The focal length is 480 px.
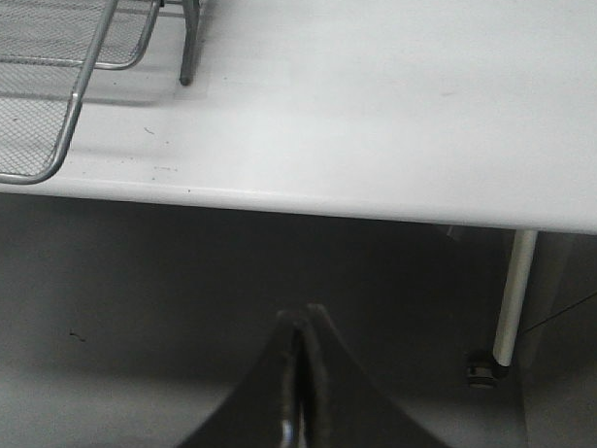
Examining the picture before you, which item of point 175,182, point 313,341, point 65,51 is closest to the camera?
point 313,341

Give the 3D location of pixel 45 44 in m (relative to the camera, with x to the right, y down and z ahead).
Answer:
(-0.240, -0.170, 0.453)

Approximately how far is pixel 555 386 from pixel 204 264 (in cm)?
74.6

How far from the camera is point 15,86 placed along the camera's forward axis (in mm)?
440

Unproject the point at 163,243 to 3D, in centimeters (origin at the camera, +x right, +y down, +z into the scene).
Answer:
(-32.5, 4.7, 115.5)

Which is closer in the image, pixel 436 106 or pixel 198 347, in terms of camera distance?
pixel 436 106

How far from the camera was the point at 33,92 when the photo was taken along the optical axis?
43.8cm

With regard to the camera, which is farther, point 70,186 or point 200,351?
point 200,351

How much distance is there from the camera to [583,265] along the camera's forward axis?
0.725 m

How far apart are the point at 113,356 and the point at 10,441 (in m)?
0.246

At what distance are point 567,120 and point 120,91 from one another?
40.6 centimetres

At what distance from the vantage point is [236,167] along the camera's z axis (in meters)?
0.407

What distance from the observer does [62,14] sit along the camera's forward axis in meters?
0.470

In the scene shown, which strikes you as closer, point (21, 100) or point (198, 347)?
point (21, 100)

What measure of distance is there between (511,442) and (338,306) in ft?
1.411

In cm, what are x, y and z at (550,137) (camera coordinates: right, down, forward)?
(22.2, -7.6, 42.5)

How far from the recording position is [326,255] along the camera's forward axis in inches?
45.05

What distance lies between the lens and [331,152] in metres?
0.415

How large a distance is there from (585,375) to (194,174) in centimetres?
65.5

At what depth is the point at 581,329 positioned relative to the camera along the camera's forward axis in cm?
72.6

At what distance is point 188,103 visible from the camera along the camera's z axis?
1.430 feet

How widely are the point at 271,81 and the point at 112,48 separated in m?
0.154

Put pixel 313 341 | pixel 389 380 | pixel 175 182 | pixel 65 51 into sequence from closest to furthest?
pixel 313 341 < pixel 175 182 < pixel 65 51 < pixel 389 380
